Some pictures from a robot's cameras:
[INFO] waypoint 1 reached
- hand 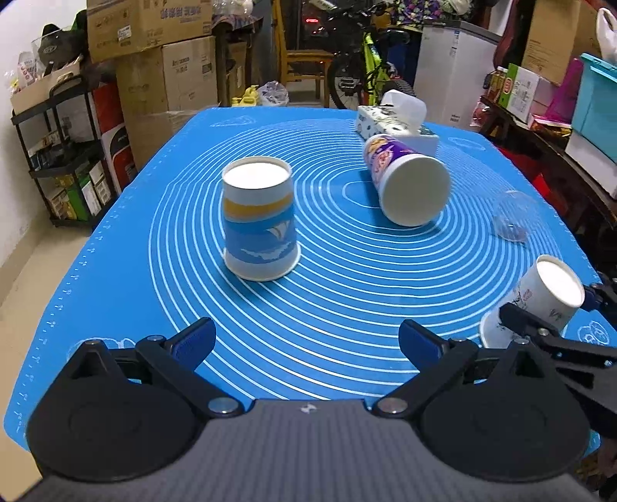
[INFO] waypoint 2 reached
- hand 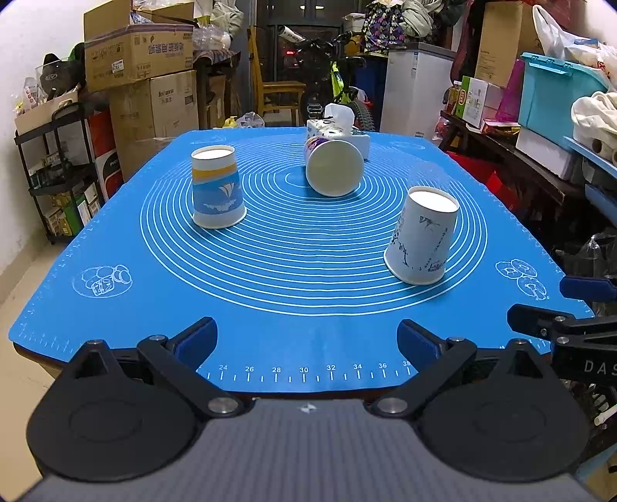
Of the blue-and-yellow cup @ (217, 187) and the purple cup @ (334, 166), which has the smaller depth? the blue-and-yellow cup
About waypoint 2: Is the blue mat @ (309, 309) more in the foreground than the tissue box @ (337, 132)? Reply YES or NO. YES
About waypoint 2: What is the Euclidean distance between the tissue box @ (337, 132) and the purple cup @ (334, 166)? 16 centimetres
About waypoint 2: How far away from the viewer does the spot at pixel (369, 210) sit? 38 centimetres
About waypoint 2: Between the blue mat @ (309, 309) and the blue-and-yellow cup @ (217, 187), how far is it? 17 centimetres
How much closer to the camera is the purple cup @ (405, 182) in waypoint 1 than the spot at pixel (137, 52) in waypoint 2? 43 centimetres
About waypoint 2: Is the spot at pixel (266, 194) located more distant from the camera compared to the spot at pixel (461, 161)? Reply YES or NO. NO
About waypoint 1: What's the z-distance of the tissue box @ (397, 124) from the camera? 39 centimetres
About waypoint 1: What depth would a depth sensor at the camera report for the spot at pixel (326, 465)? 4 centimetres
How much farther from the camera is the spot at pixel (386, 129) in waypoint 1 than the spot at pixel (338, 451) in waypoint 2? 34 centimetres
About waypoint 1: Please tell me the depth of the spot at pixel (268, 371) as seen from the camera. 18 centimetres
